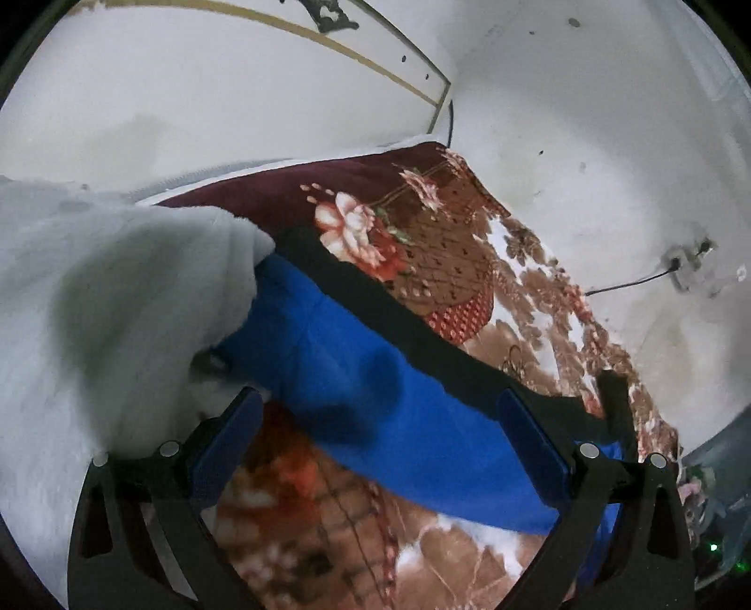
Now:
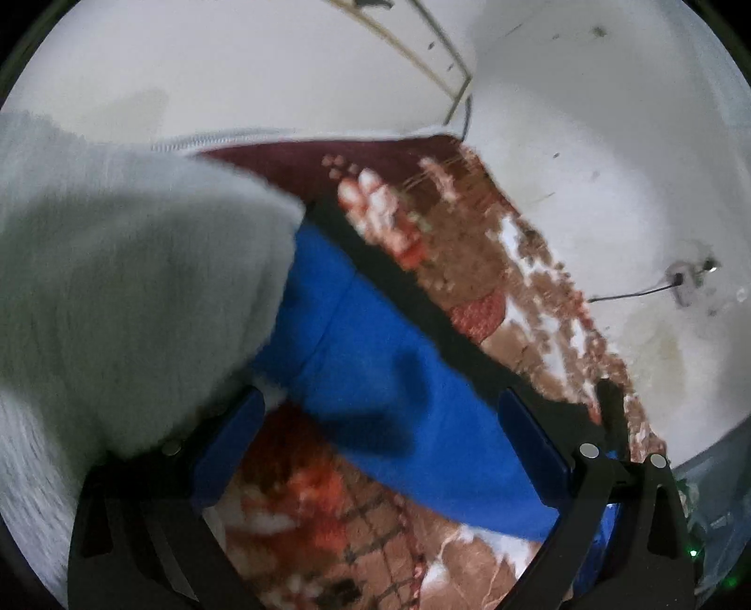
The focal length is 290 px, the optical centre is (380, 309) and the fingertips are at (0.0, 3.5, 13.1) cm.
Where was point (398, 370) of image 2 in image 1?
[367, 374]
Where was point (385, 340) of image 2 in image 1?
[352, 345]
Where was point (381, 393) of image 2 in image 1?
[351, 395]
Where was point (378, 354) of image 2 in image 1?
[345, 358]
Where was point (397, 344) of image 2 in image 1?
[363, 349]
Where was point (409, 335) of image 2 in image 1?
[377, 343]
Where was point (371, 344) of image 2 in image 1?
[340, 349]
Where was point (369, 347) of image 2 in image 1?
[338, 352]
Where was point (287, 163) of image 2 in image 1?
[269, 192]
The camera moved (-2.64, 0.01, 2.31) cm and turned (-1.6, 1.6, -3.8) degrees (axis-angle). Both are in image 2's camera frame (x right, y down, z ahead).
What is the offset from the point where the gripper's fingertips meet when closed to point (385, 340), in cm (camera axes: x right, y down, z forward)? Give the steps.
In image 1: (352, 345)
Lens distortion: small
Without the rotation = (352, 345) rotated by (1.6, -1.6, 3.8) degrees = (342, 335)
Disparity in x = 342 - 385 = -43 px
Pixels from centre = 342 - 380 = -38 px
Depth = (focal length · move right - pixels from centre · move ahead) / disparity = (290 · (-2.64) - (-38) · 2.31) / (-43) = (-765.6 - (-87.78)) / (-43) = -677.82 / (-43) = 15.8 cm
Right of the camera = (x - centre x) · depth / focal length = (385 - 380) · 15.8 / 290 = 0.3 cm
Down from the camera = (y - centre y) · depth / focal length = (340 - 309) · 15.8 / 290 = 1.7 cm
From the fingertips = (right, down, depth) - fingertips = (0.3, 1.7, 15.8) - (0.0, 3.5, 13.1) = (0.3, -1.8, 2.7) cm
Is that point where the fingertips would close? no
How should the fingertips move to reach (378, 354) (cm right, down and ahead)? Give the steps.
In image 1: (345, 358)
Lens distortion: small
Without the rotation = (345, 358) rotated by (1.6, -1.6, 3.8) degrees = (334, 347)
Disparity in x = 334 - 378 = -44 px
Pixels from centre = 334 - 380 = -46 px
Depth = (focal length · move right - pixels from centre · move ahead) / disparity = (290 · (-2.64) - (-46) · 2.31) / (-44) = (-765.6 - (-106.26)) / (-44) = -659.34 / (-44) = 15.0 cm
Right of the camera = (x - centre x) · depth / focal length = (378 - 380) · 15.0 / 290 = -0.1 cm
Down from the camera = (y - centre y) · depth / focal length = (354 - 309) · 15.0 / 290 = 2.3 cm
From the fingertips = (right, down, depth) - fingertips = (-0.1, 2.3, 15.0) - (0.0, 3.5, 13.1) = (-0.1, -1.2, 1.9) cm
Is that point where the fingertips would close? no
